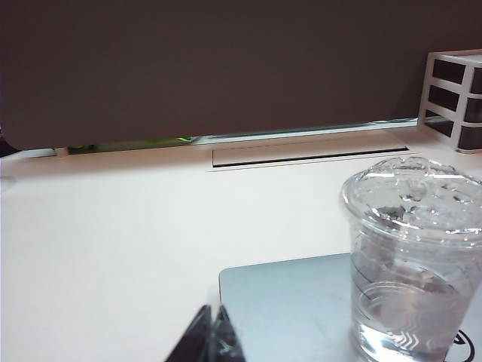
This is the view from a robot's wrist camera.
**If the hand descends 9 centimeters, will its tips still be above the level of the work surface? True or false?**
true

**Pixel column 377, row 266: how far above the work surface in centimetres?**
11.1 centimeters

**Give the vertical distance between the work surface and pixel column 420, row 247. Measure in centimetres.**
13.4 centimeters

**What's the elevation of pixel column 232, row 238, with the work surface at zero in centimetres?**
0.0 centimeters

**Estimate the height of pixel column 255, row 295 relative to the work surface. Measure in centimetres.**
2.1 centimeters

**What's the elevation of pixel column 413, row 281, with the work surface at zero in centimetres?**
10.8 centimeters

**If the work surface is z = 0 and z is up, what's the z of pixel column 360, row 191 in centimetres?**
14.5 centimeters

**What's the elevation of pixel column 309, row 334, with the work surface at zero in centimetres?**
2.1 centimeters

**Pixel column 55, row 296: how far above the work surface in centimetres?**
0.0 centimeters

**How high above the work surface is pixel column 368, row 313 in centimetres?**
6.8 centimeters

